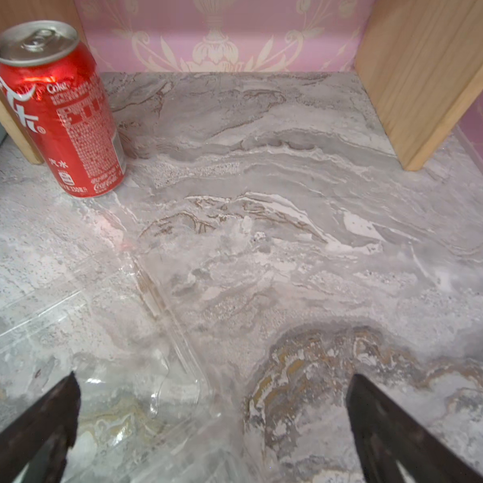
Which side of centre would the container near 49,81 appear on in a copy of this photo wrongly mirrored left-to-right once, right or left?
Right

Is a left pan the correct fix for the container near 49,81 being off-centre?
Yes

